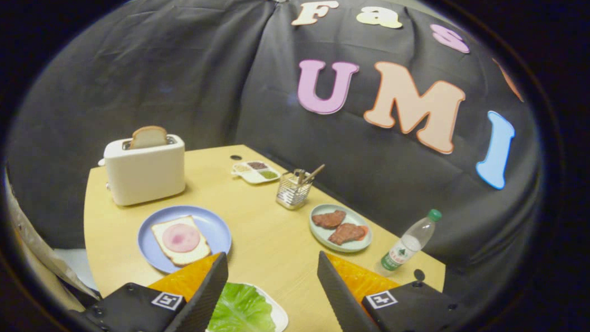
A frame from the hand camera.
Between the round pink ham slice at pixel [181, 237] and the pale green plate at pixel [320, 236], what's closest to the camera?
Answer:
The round pink ham slice
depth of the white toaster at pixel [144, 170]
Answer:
33.0 centimetres
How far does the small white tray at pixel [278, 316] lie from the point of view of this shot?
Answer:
21.3 centimetres
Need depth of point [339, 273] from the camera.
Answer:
9.9 centimetres
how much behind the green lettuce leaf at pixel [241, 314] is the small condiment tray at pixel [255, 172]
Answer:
49.6 centimetres
